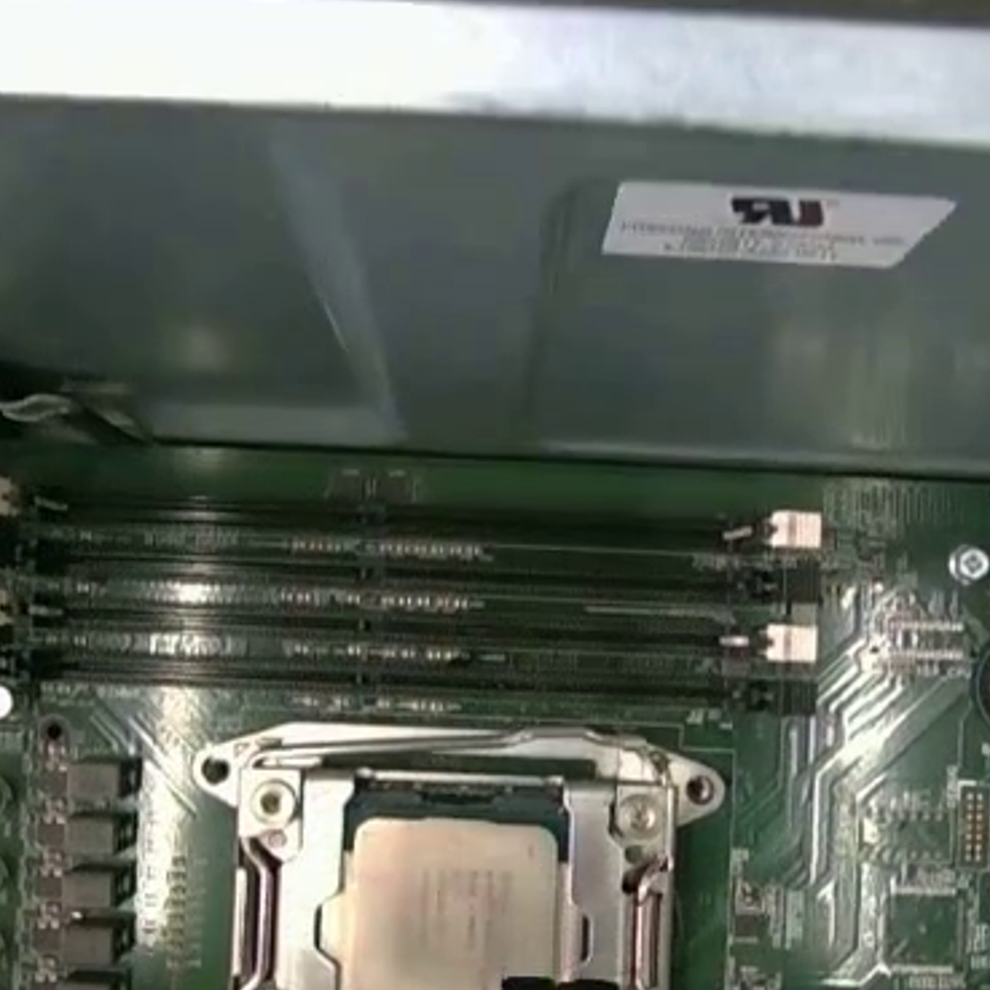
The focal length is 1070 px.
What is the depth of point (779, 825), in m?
0.208
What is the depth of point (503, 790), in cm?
20.4
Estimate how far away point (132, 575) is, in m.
0.205
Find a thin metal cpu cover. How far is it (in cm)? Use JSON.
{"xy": [422, 862], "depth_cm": 19.8}
